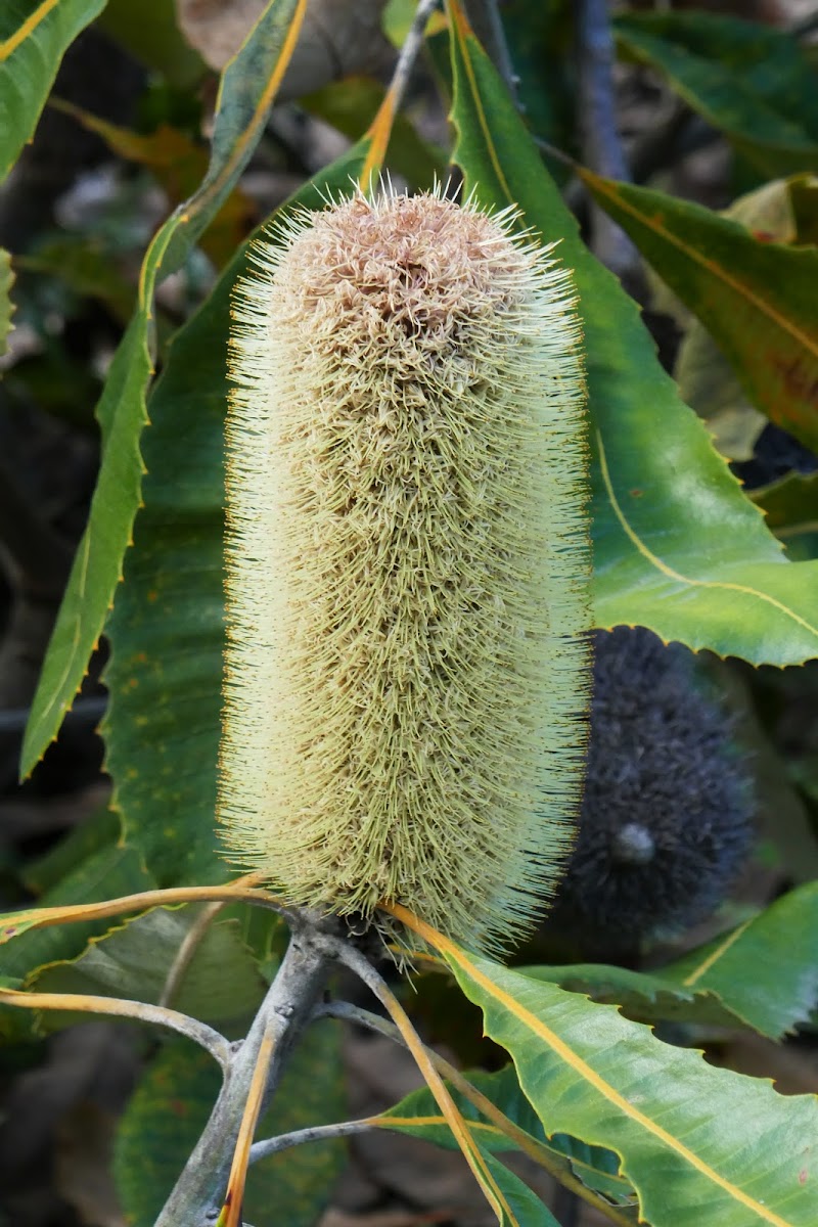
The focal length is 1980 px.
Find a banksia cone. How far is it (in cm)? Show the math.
Location: (404, 569)
Opposite edges: (404, 200), (416, 912)
Size in pixels = √((416 - 404)² + (912 - 200)²) = 712 px
Actual size ≈ 13.5 cm
Depth = focal length · actual size / size in pixels = 1980 · 13.5 / 712 = 37.5 cm
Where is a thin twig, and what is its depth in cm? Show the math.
Location: (426, 1072)
Opposite edges: (349, 944), (503, 1214)
Size in pixels = √((503 - 349)² + (1214 - 944)²) = 311 px
Actual size ≈ 5.8 cm
Depth = focal length · actual size / size in pixels = 1980 · 5.8 / 311 = 36.9 cm
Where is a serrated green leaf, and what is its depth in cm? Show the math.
Location: (179, 594)
Opposite edges: (161, 882), (363, 140)
Size in pixels = √((363 - 161)² + (882 - 140)²) = 769 px
Actual size ≈ 18.2 cm
Depth = focal length · actual size / size in pixels = 1980 · 18.2 / 769 = 46.9 cm
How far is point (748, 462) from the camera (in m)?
0.598
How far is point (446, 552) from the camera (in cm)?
36.8
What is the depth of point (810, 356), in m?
0.490
